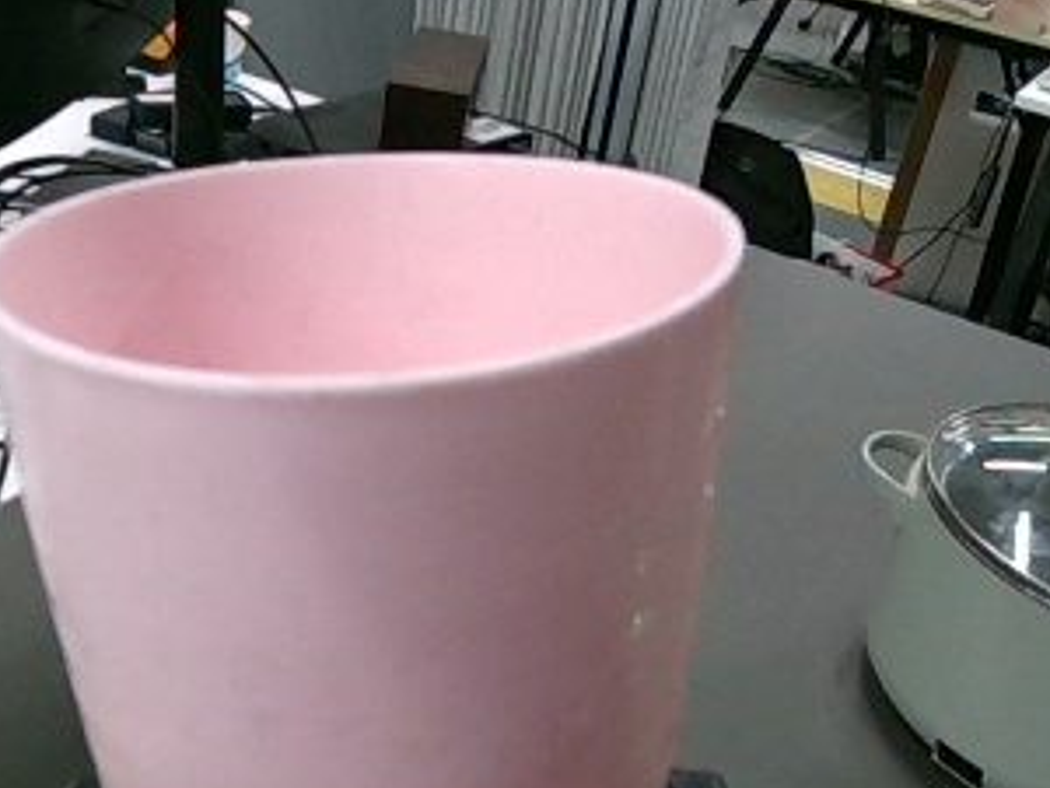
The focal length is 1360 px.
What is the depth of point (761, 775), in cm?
71.4
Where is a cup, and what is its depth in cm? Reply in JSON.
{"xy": [376, 548], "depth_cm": 10.0}
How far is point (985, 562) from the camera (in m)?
0.681
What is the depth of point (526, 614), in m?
0.107
